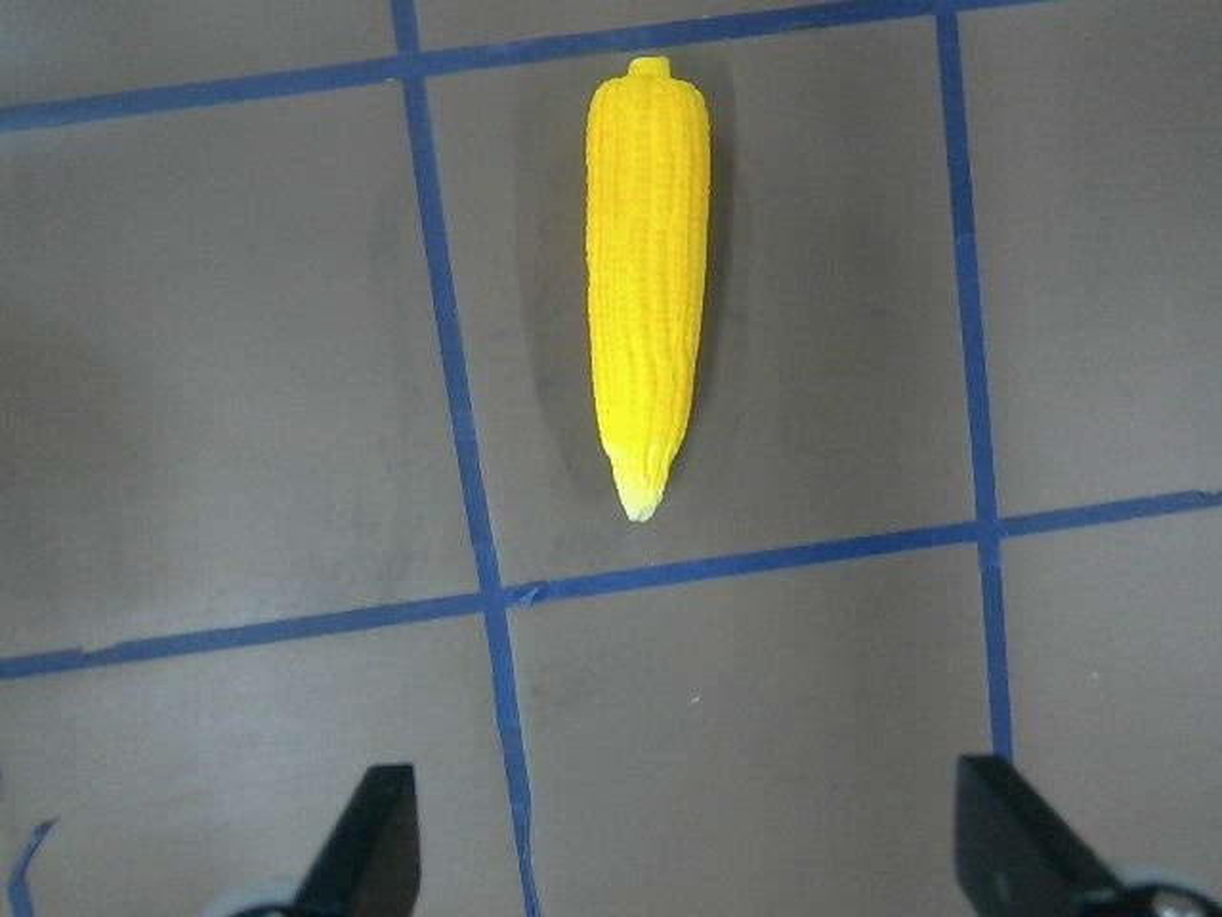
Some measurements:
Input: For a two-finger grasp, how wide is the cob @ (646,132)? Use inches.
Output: About 1.9 inches across.
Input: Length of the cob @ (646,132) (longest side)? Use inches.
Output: Somewhere around 7.5 inches.
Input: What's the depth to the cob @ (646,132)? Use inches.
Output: Looks like 13.8 inches.
